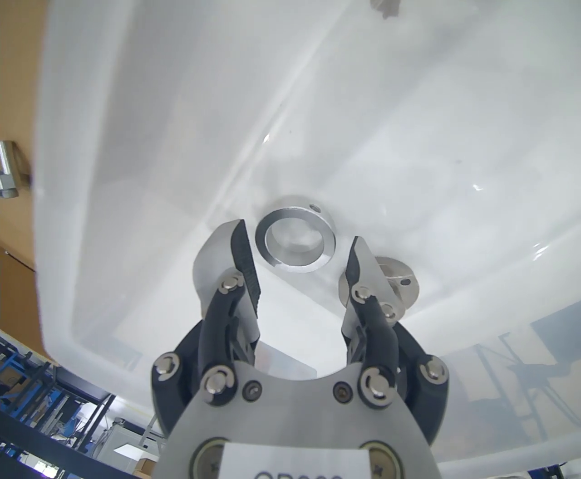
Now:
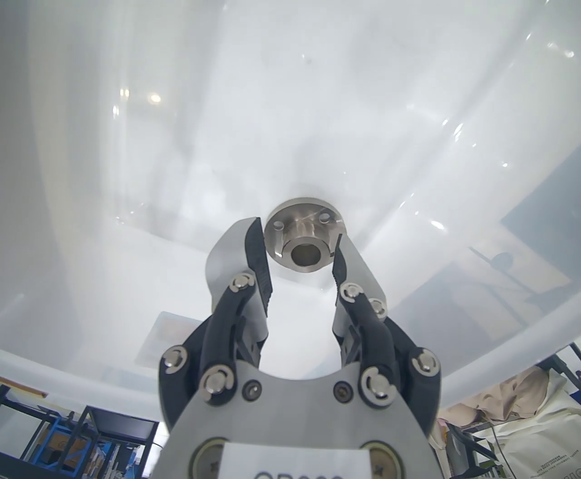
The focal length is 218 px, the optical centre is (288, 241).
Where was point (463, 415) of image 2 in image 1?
hidden
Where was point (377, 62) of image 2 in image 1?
[514, 184]
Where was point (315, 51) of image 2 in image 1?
[472, 161]
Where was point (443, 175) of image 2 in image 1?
[518, 278]
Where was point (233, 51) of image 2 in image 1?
[406, 137]
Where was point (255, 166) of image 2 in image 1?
[370, 228]
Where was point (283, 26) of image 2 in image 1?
[458, 133]
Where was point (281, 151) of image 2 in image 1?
[399, 223]
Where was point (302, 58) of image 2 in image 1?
[459, 162]
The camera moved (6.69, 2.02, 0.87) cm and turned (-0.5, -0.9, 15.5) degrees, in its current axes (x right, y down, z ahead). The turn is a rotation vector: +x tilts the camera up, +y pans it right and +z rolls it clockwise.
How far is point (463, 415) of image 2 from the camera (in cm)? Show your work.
Match in image 1: hidden, so can't triangulate
Estimated depth ≈ 59.4 cm
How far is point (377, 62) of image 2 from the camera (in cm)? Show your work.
Match in image 1: (514, 184)
Lens distortion: too large to triangulate
Estimated depth ≈ 9.4 cm
